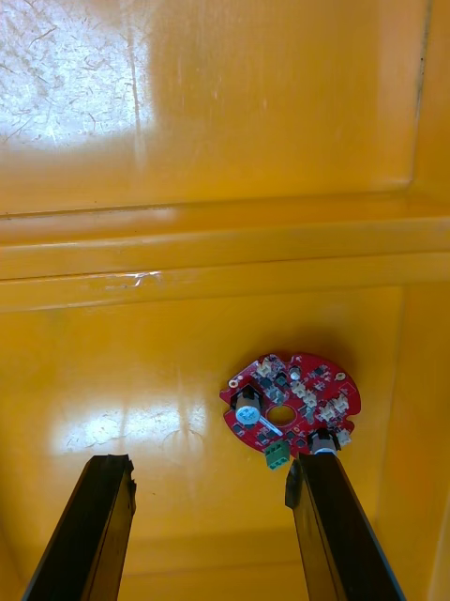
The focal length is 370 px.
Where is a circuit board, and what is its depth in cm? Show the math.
Location: (313, 392)
Opposite edges: (225, 418), (357, 388)
Apparent span = sqrt((357 - 225)^2 + (418 - 388)^2) = 135 px
Physical span: about 9.1 cm
Distance from the camera = focal length * physical span / apparent span = 370 * 9.1 / 135 = 24.9 cm
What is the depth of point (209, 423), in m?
0.261
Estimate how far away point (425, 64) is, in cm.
19.1
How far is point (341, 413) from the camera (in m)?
0.246
